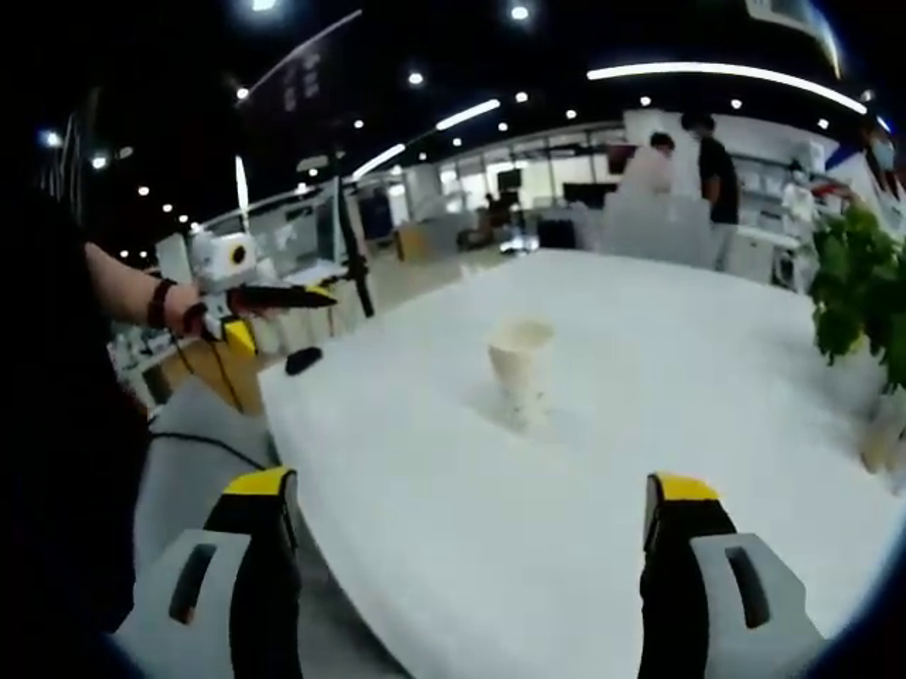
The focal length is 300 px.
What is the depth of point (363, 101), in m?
3.02
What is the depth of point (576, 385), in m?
0.40
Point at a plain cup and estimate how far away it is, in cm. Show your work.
Position in the image: (514, 354)
Opposite edges: (494, 372), (546, 376)
Apparent size = √((546 − 494)² + (376 − 372)²) = 52 px
Physical size ≈ 5.4 cm
Distance = focal length × physical size / apparent size = 300 × 5.4 / 52 = 31.2 cm
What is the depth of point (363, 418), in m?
0.40
